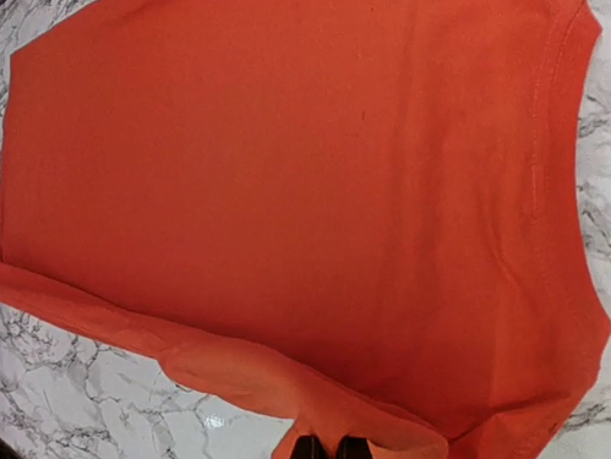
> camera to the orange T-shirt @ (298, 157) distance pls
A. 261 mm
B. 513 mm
A. 261 mm
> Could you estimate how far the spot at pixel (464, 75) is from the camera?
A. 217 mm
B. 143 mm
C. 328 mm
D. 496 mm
A. 217 mm
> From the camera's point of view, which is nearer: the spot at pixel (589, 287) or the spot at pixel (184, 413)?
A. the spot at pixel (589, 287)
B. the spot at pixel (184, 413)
A. the spot at pixel (589, 287)
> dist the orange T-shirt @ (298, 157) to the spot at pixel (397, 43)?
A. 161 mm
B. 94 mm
B. 94 mm
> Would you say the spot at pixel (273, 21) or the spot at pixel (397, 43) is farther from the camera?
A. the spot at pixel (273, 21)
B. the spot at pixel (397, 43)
A. the spot at pixel (273, 21)
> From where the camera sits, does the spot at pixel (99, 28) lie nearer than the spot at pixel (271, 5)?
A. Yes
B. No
B. No
